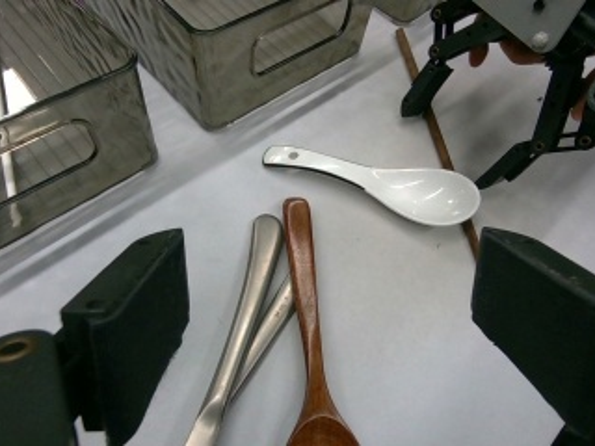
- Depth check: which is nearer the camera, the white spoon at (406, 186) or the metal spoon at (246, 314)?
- the metal spoon
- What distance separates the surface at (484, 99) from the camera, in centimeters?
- 31.7 centimeters
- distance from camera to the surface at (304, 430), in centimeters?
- 18.2 centimeters
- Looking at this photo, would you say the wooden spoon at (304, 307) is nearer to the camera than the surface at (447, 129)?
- yes
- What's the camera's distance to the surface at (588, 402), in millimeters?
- 67 millimeters
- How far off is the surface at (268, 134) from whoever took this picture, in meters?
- 0.275 meters
